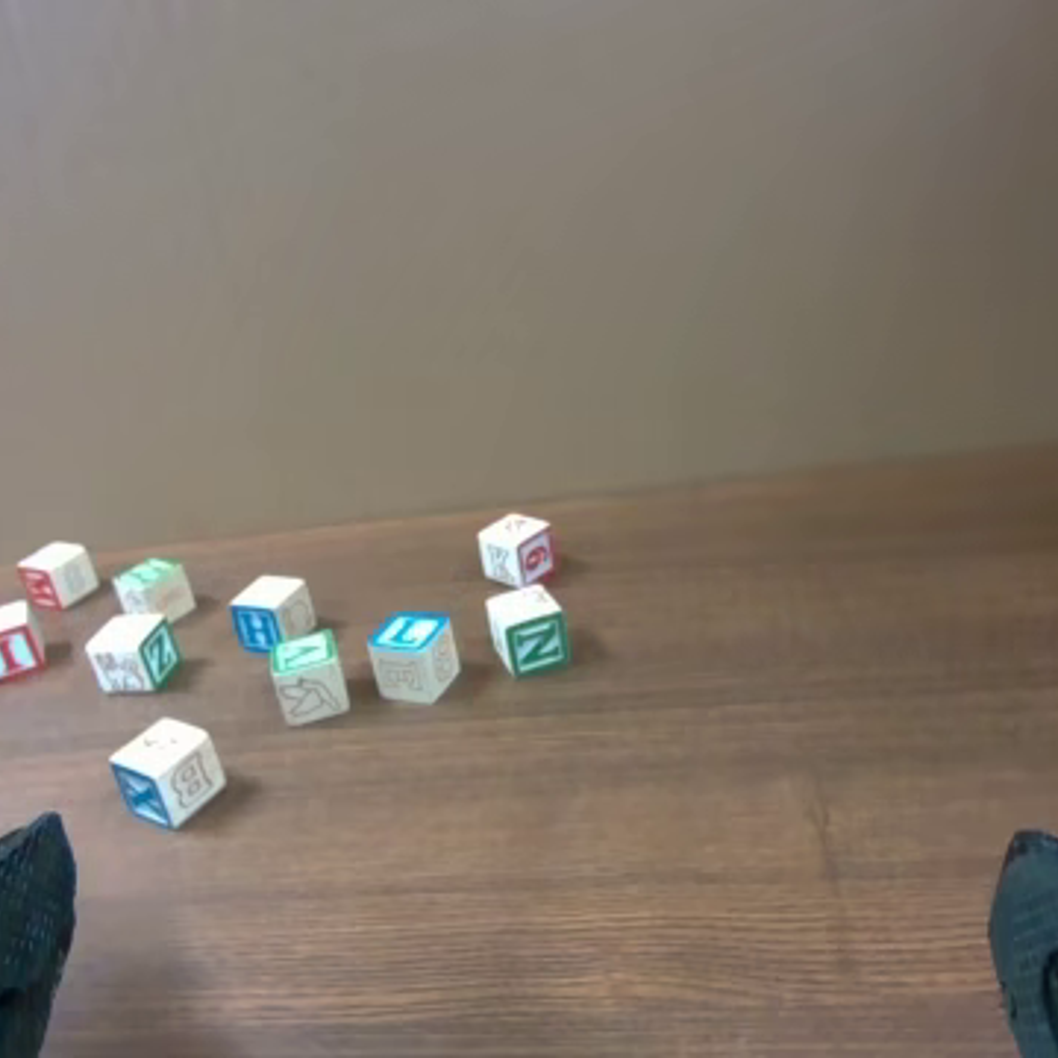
### After an up-down flip of the picture, where would the green-lettered cube located at <527, 615> sit relative to the red-lettered cube located at <4, 633>: left or right?
right

### If the image is revealed gradually from the bottom up, which of the green-lettered cube located at <527, 615> or the tree cube located at <168, 774> appears last?
the green-lettered cube

### Mirror the photo across its vertical centre line. From the red-lettered cube located at <4, 633>, which way is the green-lettered cube located at <527, 615> now, right or left?
left

### Say the tree cube located at <168, 774> is blown leftward. Does it drift toward the edge or the middle of the image?
the edge

